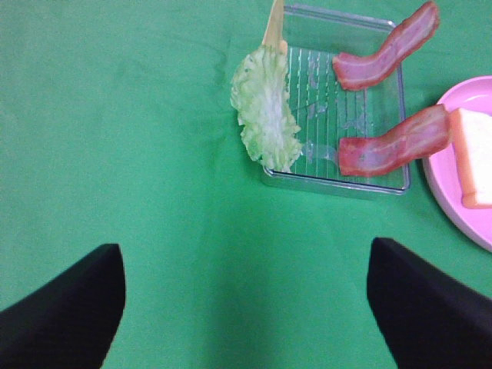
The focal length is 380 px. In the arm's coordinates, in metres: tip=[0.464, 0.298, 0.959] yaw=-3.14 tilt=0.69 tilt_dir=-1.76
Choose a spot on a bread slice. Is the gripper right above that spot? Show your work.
Bread slice: pixel (470, 126)
Where the gripper would land: (199, 280)
Gap right in the picture ≈ 0.277 m
Gap up in the picture ≈ 0.160 m
Picture right, in the arm's axes = (cos(yaw), sin(yaw)) = (cos(-3.14), sin(-3.14)) = (-1.000, -0.002)
Picture up, in the arm's axes = (-sin(yaw), cos(yaw)) = (0.002, -1.000)
Move = gap right · picture right + gap up · picture up = 0.277 · (-1.000, -0.002) + 0.160 · (0.002, -1.000) = (-0.277, -0.161) m
New position = tip + move = (0.464, 0.298) + (-0.277, -0.161) = (0.187, 0.137) m
Distance to move = √((-0.277)² + (-0.161)²) = 0.320 m
Lined up (within 0.02 m)? 0.320 ≥ 0.02, so no
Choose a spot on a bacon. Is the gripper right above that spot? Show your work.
Bacon: pixel (357, 72)
Where the gripper would land: (199, 280)
Gap right in the picture ≈ 0.168 m
Gap up in the picture ≈ 0.227 m
Picture right, in the arm's axes = (cos(yaw), sin(yaw)) = (cos(-3.14), sin(-3.14)) = (-1.000, -0.002)
Picture up, in the arm's axes = (-sin(yaw), cos(yaw)) = (0.002, -1.000)
Move = gap right · picture right + gap up · picture up = 0.168 · (-1.000, -0.002) + 0.227 · (0.002, -1.000) = (-0.168, -0.227) m
New position = tip + move = (0.464, 0.298) + (-0.168, -0.227) = (0.296, 0.071) m
Distance to move = √((-0.168)² + (-0.227)²) = 0.282 m
Lined up (within 0.02 m)? 0.282 ≥ 0.02, so no
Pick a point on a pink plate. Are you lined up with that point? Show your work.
Pink plate: pixel (472, 94)
Where the gripper would land: (199, 280)
Gap right in the picture ≈ 0.297 m
Gap up in the picture ≈ 0.206 m
Picture right, in the arm's axes = (cos(yaw), sin(yaw)) = (cos(-3.14), sin(-3.14)) = (-1.000, -0.002)
Picture up, in the arm's axes = (-sin(yaw), cos(yaw)) = (0.002, -1.000)
Move = gap right · picture right + gap up · picture up = 0.297 · (-1.000, -0.002) + 0.206 · (0.002, -1.000) = (-0.297, -0.207) m
New position = tip + move = (0.464, 0.298) + (-0.297, -0.207) = (0.167, 0.091) m
Distance to move = √((-0.297)² + (-0.207)²) = 0.362 m
Lined up (within 0.02 m)? 0.362 ≥ 0.02, so no
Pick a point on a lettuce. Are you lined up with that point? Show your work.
Lettuce: pixel (258, 91)
Where the gripper would land: (199, 280)
Gap right in the picture ≈ 0.040 m
Gap up in the picture ≈ 0.154 m
Picture right, in the arm's axes = (cos(yaw), sin(yaw)) = (cos(-3.14), sin(-3.14)) = (-1.000, -0.002)
Picture up, in the arm's axes = (-sin(yaw), cos(yaw)) = (0.002, -1.000)
Move = gap right · picture right + gap up · picture up = 0.040 · (-1.000, -0.002) + 0.154 · (0.002, -1.000) = (-0.040, -0.154) m
New position = tip + move = (0.464, 0.298) + (-0.040, -0.154) = (0.424, 0.144) m
Distance to move = √((-0.040)² + (-0.154)²) = 0.159 m
Lined up (within 0.02 m)? 0.159 ≥ 0.02, so no
